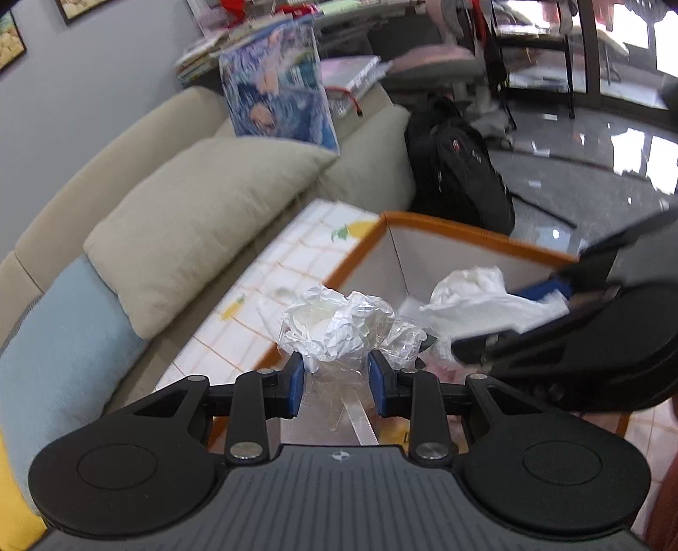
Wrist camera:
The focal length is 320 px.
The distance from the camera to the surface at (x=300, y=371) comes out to 0.12 m.
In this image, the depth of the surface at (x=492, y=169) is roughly 0.78 m.
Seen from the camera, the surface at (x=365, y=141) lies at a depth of 0.71 m.
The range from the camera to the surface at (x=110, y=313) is 0.39 m.
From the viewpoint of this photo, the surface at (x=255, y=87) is 0.62 m away.
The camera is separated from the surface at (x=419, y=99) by 0.74 m.
